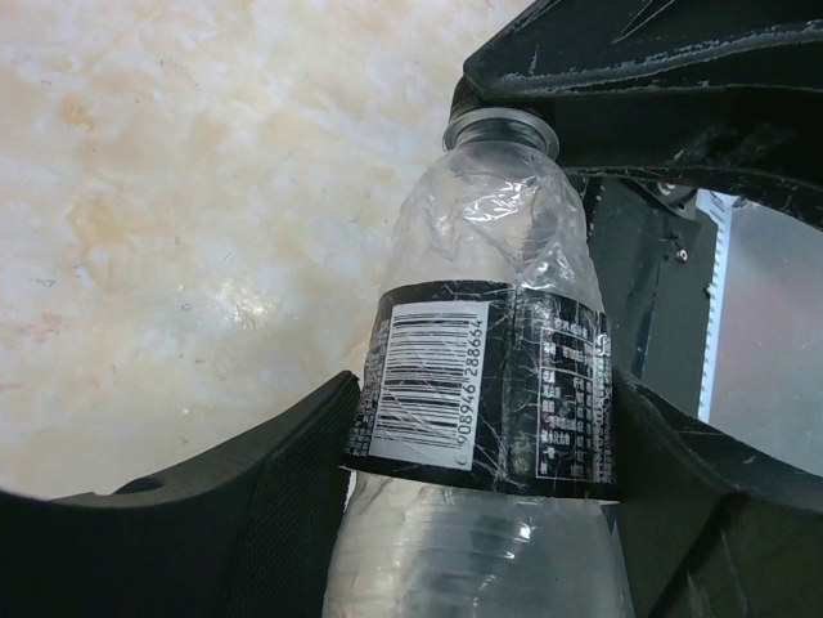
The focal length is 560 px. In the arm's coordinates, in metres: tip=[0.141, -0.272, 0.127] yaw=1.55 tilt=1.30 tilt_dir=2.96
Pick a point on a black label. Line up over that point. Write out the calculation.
Black label: pixel (482, 417)
Going straight down, the gripper lands at: (482, 381)
Gap right in the picture ≈ -0.021 m
Gap up in the picture ≈ -0.018 m
Picture right, in the arm's axes = (cos(yaw), sin(yaw)) = (cos(1.55), sin(1.55)) = (0.021, 1.000)
Picture up, in the arm's axes = (-sin(yaw), cos(yaw)) = (-1.000, 0.021)
Move = gap right × picture right + gap up × picture up = -0.021 × (0.021, 1.000) + (-0.018) × (-1.000, 0.021) = (0.018, -0.021) m
Goal = tip + move = (0.141, -0.272) + (0.018, -0.021) = (0.159, -0.293) m
Length of the move = √(0.018² + (-0.021)²) = 0.028 m
Lined up already (within 0.02 m)? 0.028 ≥ 0.02, so no
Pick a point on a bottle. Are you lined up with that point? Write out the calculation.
Bottle: pixel (455, 552)
Going straight down, the gripper lands at: (482, 381)
Gap right in the picture ≈ -0.023 m
Gap up in the picture ≈ -0.041 m
Picture right, in the arm's axes = (cos(yaw), sin(yaw)) = (cos(1.55), sin(1.55)) = (0.021, 1.000)
Picture up, in the arm's axes = (-sin(yaw), cos(yaw)) = (-1.000, 0.021)
Move = gap right × picture right + gap up × picture up = -0.023 × (0.021, 1.000) + (-0.041) × (-1.000, 0.021) = (0.041, -0.024) m
Goal = tip + move = (0.141, -0.272) + (0.041, -0.024) = (0.182, -0.296) m
Length of the move = √(0.041² + (-0.024)²) = 0.048 m
Lined up (within 0.02 m)? 0.048 ≥ 0.02, so no
